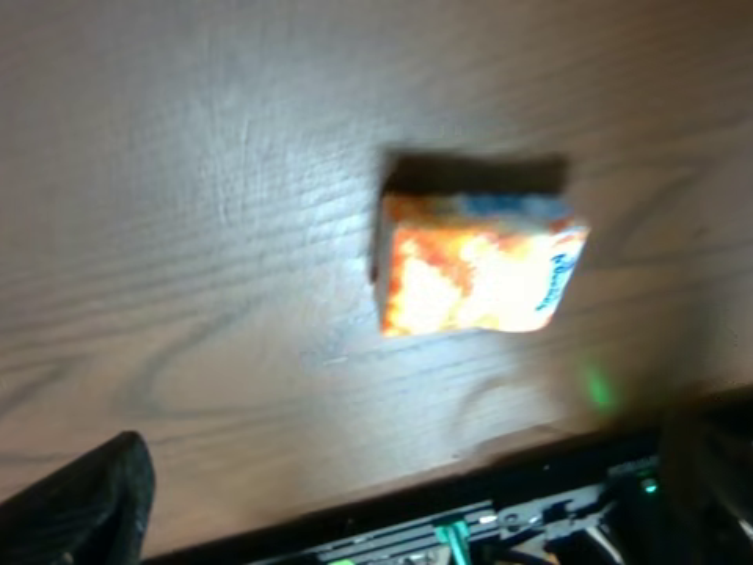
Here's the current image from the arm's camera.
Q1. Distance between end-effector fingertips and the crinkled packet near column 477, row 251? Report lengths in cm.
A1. I'd put it at 10.7 cm.

